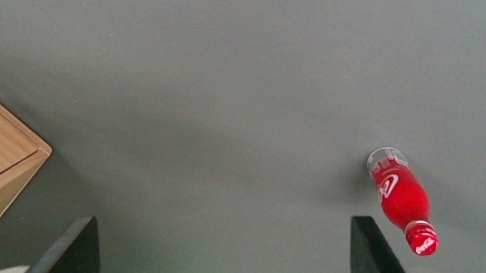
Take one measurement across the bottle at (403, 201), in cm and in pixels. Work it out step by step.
Real span ≈ 5.1 cm
Opposite edges: (385, 213), (424, 189)
Apparent span = √((424 - 385)² + (213 - 189)²) = 46 px
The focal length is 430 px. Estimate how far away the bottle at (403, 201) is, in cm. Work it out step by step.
Depth = focal length · real span / apparent span = 430 · 5.1 / 46 = 47.7 cm
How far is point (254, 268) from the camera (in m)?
0.632
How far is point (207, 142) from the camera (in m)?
0.594
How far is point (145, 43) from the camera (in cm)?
57.0
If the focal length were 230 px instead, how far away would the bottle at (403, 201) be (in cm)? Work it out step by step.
Depth = focal length · real span / apparent span = 230 · 5.1 / 46 = 25.5 cm
